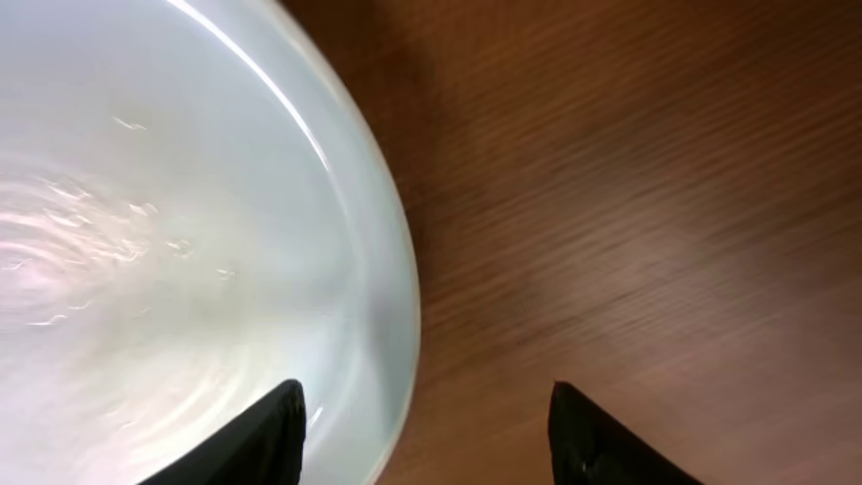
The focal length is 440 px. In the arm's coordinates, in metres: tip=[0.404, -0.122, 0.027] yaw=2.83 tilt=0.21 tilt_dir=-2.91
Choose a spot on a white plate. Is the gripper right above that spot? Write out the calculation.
White plate: pixel (208, 268)
Where the gripper would land: (408, 333)
Gap right in the picture ≈ -0.050 m
Gap up in the picture ≈ 0.022 m
Picture right, in the arm's axes = (cos(yaw), sin(yaw)) = (cos(2.83), sin(2.83)) = (-0.952, 0.307)
Picture up, in the arm's axes = (-sin(yaw), cos(yaw)) = (-0.307, -0.952)
Move = gap right · picture right + gap up · picture up = -0.050 · (-0.952, 0.307) + 0.022 · (-0.307, -0.952) = (0.041, -0.036) m
Target = tip + move = (0.404, -0.122) + (0.041, -0.036) = (0.445, -0.158) m
Distance to move = √(0.041² + (-0.036)²) = 0.055 m
Lined up (within 0.02 m)? 0.055 ≥ 0.02, so no
